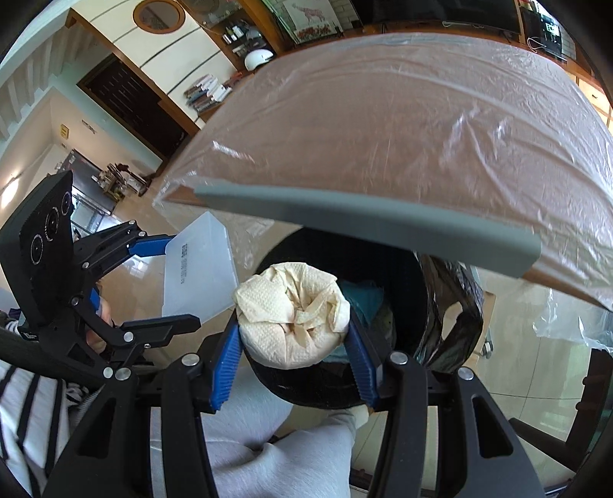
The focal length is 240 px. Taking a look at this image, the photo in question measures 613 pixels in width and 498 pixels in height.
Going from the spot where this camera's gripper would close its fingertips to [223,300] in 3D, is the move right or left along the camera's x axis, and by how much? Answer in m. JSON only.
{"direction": "left", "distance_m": 0.045}

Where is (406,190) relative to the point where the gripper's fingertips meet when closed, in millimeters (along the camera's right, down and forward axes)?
(74, -82, 15)

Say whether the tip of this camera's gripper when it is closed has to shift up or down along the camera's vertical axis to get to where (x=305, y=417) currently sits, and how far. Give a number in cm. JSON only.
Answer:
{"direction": "down", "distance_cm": 57.9}

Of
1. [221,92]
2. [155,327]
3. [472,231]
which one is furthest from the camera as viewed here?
[221,92]

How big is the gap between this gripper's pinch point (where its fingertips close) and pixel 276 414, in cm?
32.1

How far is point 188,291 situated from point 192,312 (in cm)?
1.5

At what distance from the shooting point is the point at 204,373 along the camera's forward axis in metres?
0.068

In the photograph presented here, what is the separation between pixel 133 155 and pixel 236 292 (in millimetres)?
3443

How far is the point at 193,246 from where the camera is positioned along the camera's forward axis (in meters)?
0.166

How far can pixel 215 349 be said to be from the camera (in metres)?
0.076

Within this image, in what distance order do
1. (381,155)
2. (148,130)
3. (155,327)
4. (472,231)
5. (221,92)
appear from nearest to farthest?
1. (472,231)
2. (155,327)
3. (381,155)
4. (221,92)
5. (148,130)

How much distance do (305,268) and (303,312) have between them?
22 millimetres

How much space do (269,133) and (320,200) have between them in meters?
0.161

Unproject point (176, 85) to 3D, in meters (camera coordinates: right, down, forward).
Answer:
(-0.985, -1.425, 1.368)

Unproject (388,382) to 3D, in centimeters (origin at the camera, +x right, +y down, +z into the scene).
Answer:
(3.1, 4.1, 6.5)

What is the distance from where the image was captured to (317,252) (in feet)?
1.065

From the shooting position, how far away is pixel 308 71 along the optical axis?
12.33 inches

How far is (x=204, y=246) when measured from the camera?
161 millimetres

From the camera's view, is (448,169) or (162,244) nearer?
(448,169)

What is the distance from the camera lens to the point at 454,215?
107 mm

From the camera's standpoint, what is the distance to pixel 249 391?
0.332 meters

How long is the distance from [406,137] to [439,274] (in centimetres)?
17.7

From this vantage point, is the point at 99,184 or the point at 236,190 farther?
the point at 99,184

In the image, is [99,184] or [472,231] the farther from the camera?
[99,184]

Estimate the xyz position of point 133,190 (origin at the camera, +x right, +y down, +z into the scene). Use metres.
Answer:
(-2.638, -1.082, 3.050)

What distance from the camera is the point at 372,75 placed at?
226 millimetres

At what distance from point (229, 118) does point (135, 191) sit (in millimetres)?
3749
